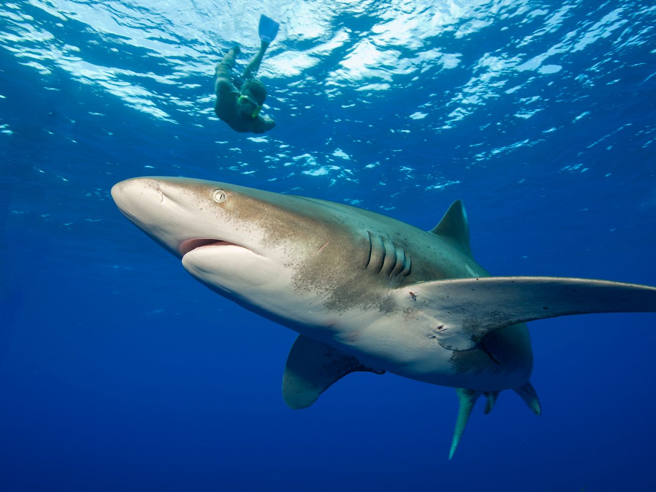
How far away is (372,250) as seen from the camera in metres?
2.37

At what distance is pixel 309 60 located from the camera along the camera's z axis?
36.3ft

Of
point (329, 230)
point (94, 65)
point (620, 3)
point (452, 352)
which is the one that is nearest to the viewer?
point (329, 230)

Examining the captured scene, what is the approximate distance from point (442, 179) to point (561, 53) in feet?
24.4

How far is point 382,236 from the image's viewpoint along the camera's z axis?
101 inches

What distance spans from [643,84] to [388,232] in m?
15.2

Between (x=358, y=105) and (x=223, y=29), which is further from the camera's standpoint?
(x=358, y=105)

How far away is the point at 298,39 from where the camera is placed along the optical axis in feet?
34.1

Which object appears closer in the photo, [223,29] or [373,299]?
[373,299]

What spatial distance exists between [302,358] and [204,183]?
7.91ft

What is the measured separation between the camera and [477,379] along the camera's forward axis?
11.2 feet

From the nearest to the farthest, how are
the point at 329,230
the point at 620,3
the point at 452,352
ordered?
the point at 329,230 → the point at 452,352 → the point at 620,3

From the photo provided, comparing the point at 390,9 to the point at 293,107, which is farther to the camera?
the point at 293,107

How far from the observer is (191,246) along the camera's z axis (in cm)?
214

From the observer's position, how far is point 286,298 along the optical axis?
7.18 feet

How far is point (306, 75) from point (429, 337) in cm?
1072

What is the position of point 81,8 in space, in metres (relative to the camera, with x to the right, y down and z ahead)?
(-5.78, -5.65, 9.71)

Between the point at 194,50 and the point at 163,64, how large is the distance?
1.17 meters

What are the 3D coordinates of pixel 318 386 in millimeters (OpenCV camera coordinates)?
(-87, 1474, 4006)

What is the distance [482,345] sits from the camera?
9.81 feet

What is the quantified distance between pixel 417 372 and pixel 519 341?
1.20 m

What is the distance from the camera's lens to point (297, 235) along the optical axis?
2055mm

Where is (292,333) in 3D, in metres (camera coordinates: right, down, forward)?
(-5.40, 13.83, 60.97)
